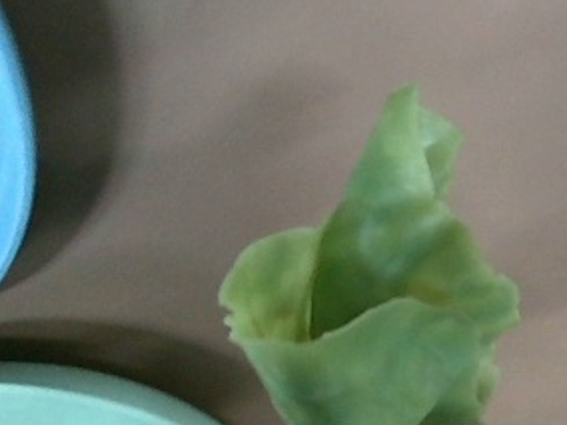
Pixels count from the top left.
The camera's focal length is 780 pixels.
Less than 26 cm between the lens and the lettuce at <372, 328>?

yes

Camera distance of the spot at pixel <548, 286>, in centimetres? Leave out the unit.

25.1

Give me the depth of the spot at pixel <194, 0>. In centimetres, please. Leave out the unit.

20.7

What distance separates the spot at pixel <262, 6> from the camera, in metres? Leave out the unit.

0.206

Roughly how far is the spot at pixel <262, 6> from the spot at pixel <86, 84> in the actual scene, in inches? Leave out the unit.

2.1

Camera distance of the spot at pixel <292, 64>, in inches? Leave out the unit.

8.5

